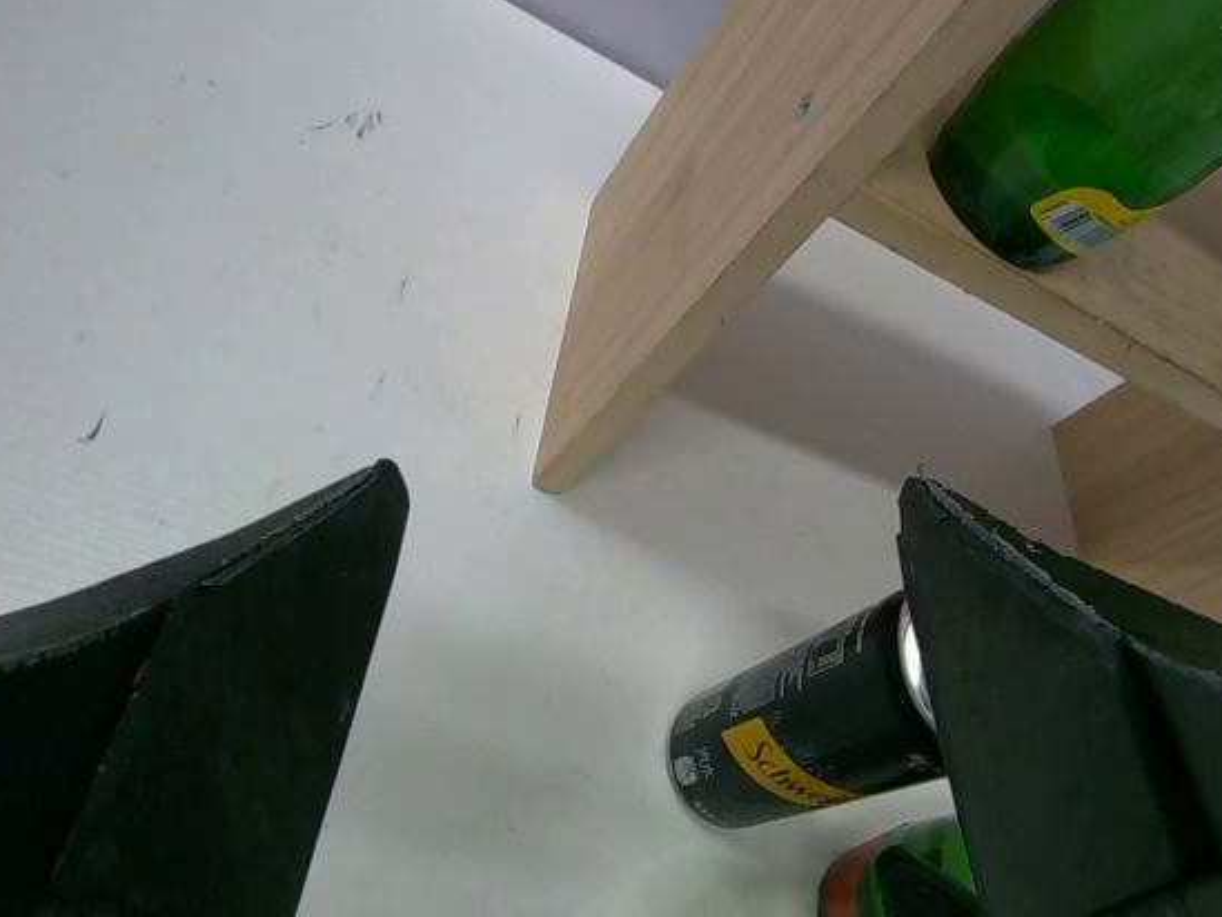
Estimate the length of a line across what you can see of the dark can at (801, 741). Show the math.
Physical size ~ 5.2 cm
Opposite edges: (779, 656), (819, 807)
Apparent size = sqrt((819 - 779)**2 + (807 - 656)**2) = 156 px
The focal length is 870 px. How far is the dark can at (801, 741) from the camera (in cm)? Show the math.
Distance = focal length * physical size / apparent size = 870 * 5.2 / 156 = 29.0 cm
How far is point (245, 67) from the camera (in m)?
0.426
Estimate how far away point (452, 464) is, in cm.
37.5
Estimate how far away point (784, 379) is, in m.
0.515
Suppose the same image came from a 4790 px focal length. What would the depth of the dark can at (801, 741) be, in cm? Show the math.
Distance = focal length * physical size / apparent size = 4790 * 5.2 / 156 = 159.7 cm
